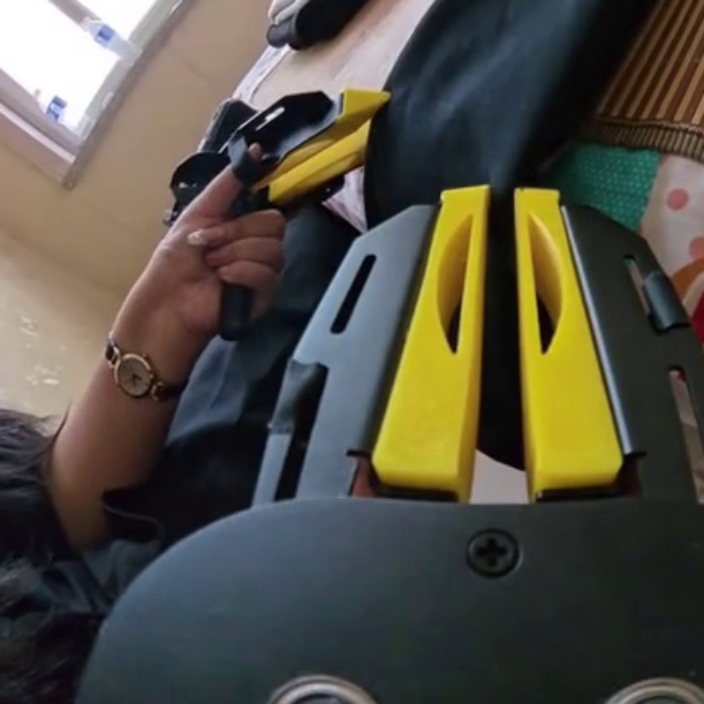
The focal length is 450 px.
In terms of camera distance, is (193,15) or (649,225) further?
(193,15)

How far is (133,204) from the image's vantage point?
4.991 ft

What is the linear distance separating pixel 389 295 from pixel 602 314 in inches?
1.61

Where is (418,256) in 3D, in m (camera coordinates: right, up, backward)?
(0.014, 0.020, -0.094)

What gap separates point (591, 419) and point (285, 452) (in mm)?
48

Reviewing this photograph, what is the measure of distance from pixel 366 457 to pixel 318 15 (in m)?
0.76

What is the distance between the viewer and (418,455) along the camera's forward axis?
0.07 m

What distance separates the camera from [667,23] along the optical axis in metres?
0.14

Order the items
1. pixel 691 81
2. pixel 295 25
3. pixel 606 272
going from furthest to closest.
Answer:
pixel 295 25, pixel 691 81, pixel 606 272

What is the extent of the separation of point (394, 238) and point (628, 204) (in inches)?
4.63

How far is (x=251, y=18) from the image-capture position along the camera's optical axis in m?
1.27

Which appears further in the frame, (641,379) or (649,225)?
(649,225)

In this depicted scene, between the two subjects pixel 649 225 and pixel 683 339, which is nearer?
pixel 683 339

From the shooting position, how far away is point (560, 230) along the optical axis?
90 millimetres

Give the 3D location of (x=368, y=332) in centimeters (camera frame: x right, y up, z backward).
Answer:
(0.3, 0.4, -8.5)

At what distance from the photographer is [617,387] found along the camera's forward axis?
0.07 m

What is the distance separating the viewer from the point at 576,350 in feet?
0.24

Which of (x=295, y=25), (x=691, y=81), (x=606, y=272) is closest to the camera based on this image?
(x=606, y=272)

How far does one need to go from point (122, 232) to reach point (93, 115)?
411 millimetres

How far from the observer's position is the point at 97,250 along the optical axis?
156.4cm

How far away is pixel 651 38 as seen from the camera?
0.15 metres

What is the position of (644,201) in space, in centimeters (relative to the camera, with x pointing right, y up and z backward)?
(11.4, 5.4, -14.5)

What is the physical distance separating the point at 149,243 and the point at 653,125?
1.74 m
